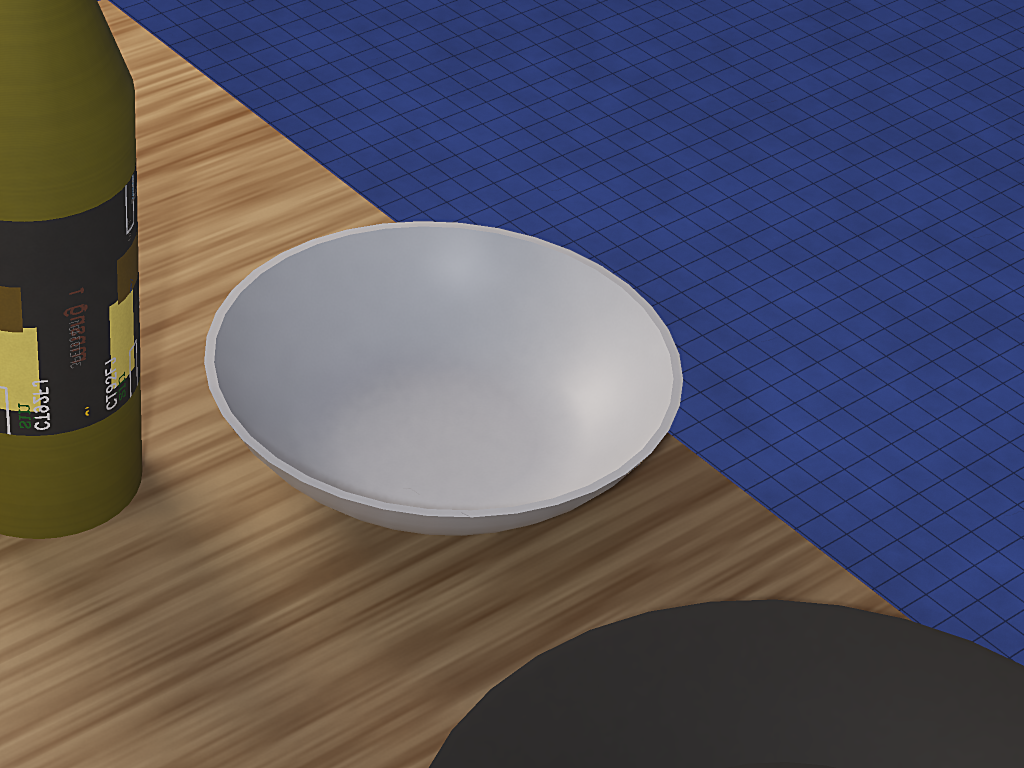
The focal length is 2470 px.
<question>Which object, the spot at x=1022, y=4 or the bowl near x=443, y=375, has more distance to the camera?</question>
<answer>spot at x=1022, y=4</answer>
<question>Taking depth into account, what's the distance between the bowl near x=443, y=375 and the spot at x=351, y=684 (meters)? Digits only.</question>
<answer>0.14</answer>
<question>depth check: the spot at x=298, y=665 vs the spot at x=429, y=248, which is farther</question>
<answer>spot at x=429, y=248</answer>
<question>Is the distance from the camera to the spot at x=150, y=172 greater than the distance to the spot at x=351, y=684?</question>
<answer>Yes.</answer>
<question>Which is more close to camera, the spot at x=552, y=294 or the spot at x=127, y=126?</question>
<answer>spot at x=127, y=126</answer>
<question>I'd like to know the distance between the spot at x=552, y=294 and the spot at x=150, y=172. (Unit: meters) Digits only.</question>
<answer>0.17</answer>
